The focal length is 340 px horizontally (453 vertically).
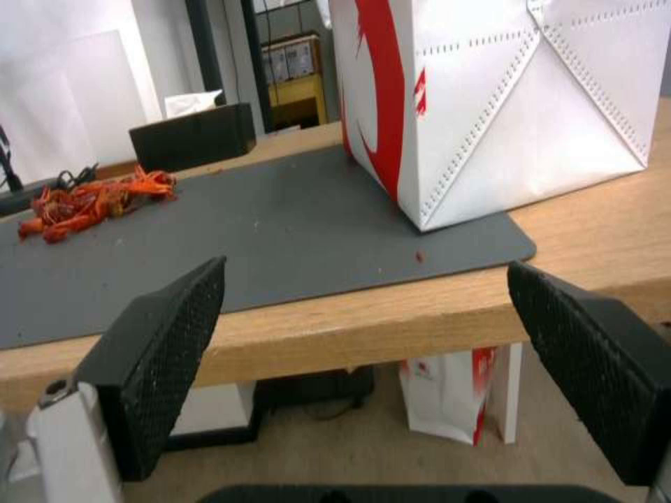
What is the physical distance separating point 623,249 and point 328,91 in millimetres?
2627

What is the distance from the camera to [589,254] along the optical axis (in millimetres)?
204

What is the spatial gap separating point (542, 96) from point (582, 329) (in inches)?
8.37

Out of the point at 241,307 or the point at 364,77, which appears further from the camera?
the point at 364,77

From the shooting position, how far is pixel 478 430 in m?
1.020

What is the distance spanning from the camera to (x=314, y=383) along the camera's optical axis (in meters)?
1.218

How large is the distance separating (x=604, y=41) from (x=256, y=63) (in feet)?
4.403

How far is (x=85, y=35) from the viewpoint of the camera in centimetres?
77.3

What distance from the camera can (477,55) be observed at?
22.9 cm

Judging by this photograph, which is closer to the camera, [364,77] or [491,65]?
[491,65]

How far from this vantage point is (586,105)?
0.256 metres

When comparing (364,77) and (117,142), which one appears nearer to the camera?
(364,77)

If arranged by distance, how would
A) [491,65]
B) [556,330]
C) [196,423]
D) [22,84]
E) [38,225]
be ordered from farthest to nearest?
[196,423], [22,84], [38,225], [491,65], [556,330]

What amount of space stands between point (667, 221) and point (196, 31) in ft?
3.236

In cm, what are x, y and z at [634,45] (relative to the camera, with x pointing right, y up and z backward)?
(22.3, 11.9, -24.9)

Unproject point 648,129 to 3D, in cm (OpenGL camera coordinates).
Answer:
(25.4, 7.8, -27.1)

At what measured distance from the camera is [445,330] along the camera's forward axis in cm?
19.3

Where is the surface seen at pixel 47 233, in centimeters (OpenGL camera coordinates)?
(-38.1, 2.4, -44.3)

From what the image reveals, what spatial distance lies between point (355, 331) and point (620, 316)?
130 mm

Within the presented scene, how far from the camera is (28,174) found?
2.910 feet

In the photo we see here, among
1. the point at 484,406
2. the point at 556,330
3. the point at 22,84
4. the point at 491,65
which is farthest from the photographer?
the point at 484,406

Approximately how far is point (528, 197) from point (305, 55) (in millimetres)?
2302

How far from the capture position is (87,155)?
867mm
